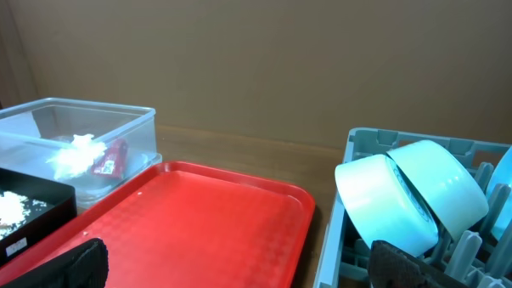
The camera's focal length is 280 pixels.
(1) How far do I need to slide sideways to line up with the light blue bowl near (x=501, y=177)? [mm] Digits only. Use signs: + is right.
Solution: 323
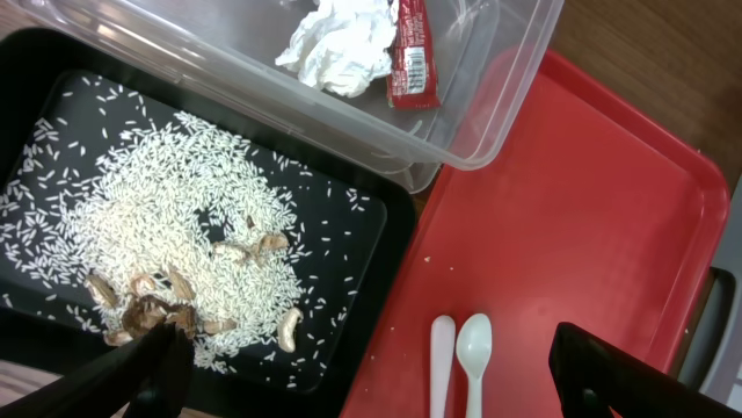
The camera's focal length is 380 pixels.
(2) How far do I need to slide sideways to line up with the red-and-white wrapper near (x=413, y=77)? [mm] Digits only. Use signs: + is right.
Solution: 31
